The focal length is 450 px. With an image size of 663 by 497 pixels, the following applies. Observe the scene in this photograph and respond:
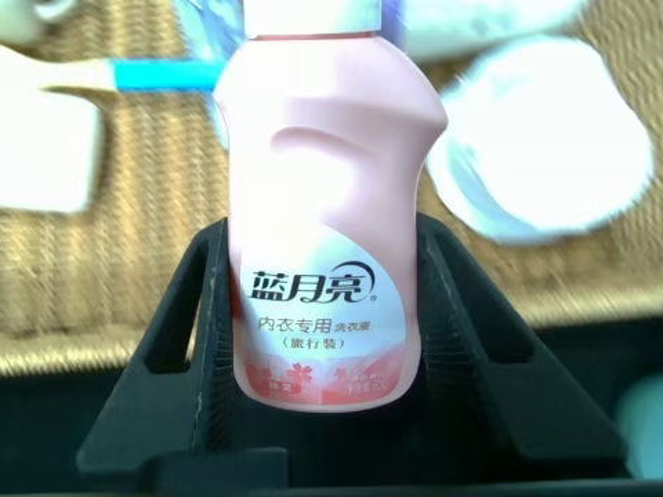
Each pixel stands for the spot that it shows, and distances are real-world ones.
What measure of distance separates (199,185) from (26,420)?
6.29 inches

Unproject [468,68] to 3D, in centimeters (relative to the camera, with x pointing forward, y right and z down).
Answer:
(26.0, 7.6, -10.1)

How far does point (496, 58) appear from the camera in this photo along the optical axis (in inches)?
9.25

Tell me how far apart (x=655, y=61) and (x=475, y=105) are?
9.6 centimetres

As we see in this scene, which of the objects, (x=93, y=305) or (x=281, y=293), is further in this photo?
(x=93, y=305)

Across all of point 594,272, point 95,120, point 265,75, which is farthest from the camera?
point 594,272

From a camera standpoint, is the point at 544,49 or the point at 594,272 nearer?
the point at 544,49

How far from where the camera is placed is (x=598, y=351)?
277 millimetres

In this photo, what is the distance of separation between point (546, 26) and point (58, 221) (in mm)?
275

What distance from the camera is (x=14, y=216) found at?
0.740 ft

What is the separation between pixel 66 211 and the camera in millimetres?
222

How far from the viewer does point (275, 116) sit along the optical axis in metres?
0.09

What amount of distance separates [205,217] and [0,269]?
0.11m

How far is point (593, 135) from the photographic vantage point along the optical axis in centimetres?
23.4

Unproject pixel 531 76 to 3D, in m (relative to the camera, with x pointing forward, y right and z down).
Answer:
(0.236, 0.100, -0.087)

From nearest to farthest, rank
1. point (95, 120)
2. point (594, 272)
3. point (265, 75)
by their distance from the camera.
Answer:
point (265, 75), point (95, 120), point (594, 272)

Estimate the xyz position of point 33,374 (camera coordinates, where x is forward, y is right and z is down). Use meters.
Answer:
(0.227, -0.163, 0.070)

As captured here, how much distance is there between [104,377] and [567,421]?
9.15 inches

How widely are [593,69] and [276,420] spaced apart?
250 millimetres

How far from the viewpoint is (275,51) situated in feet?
0.29

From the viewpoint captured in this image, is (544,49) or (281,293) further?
(544,49)

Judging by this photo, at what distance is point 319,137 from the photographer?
0.291 ft

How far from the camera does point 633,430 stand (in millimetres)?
260
